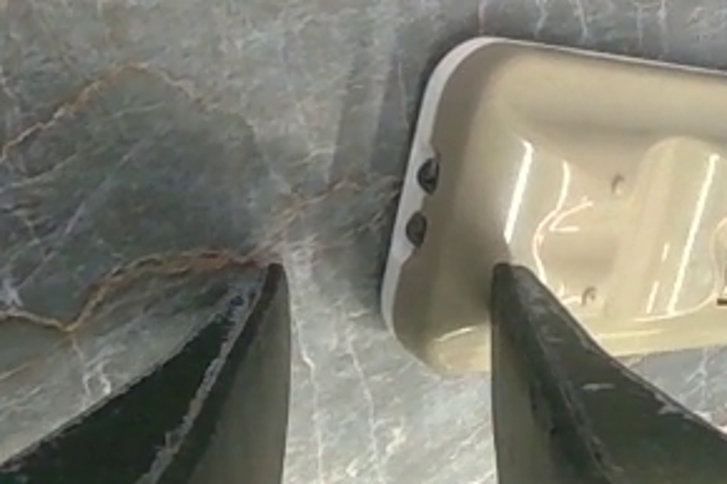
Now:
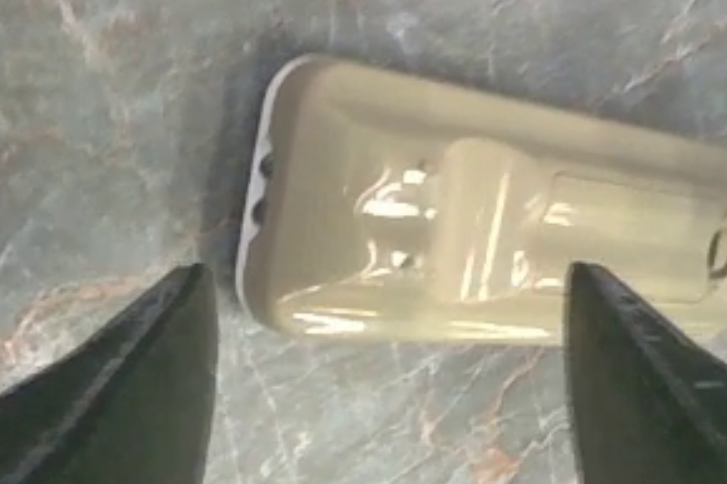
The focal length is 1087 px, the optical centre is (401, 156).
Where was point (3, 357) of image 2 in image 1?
[64, 344]
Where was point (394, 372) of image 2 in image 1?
hidden
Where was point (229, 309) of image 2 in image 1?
[334, 288]
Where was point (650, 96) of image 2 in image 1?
out of view
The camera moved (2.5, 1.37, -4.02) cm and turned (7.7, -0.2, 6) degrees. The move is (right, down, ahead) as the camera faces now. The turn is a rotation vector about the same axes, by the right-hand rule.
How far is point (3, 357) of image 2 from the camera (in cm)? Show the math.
Match in image 1: (64, 344)
Lens distortion: small
With the camera's turn undone = (64, 344) rotated by (-7.7, 0.2, -6) degrees = (86, 534)
Parallax in y = 534 - 357 = 177 px
Pixels from centre = 534 - 156 = 378 px
Depth = (focal length * move down - pixels from centre * move ahead) / parallax = (1087 * 1.37 - 378 * (-4.02)) / 177 = (1489.19 - (-1519.56)) / 177 = 3008.75 / 177 = 17.0 cm
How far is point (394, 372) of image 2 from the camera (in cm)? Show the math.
Match in image 1: hidden, so can't triangulate
Depth by eye ~ 22.1 cm
